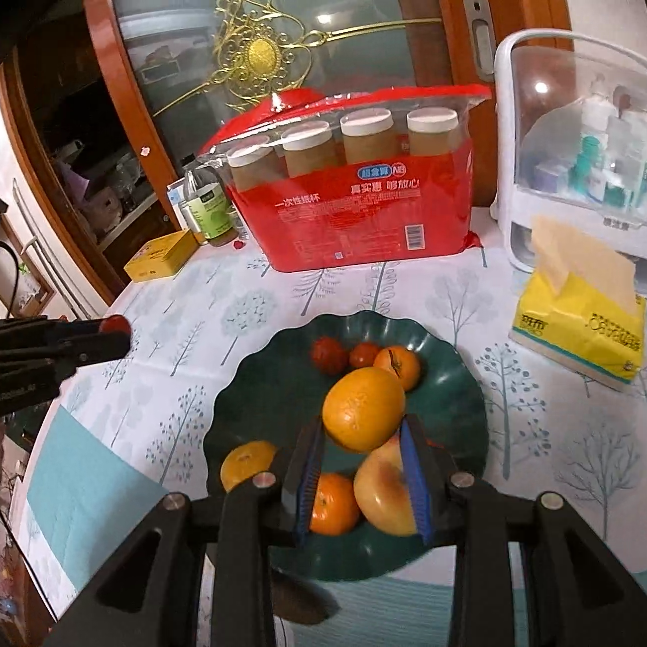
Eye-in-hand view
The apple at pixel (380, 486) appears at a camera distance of 164 mm.
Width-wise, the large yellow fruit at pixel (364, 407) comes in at 34 mm.
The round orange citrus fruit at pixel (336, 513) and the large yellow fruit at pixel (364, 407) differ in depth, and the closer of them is the large yellow fruit.
